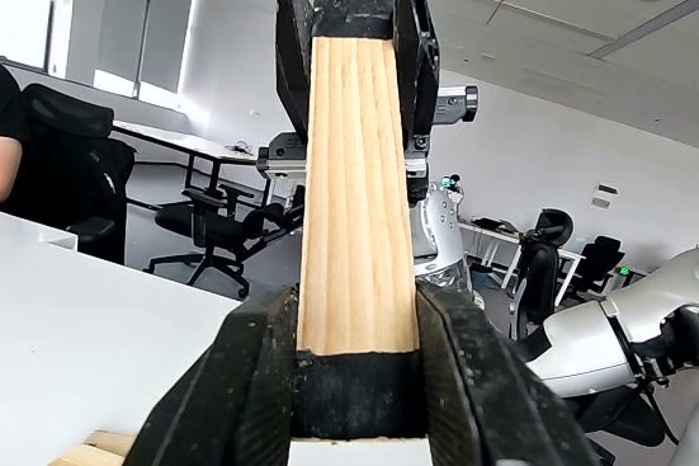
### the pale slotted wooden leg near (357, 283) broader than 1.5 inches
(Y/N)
N

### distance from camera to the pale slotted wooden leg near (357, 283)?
roughly 3.6 inches

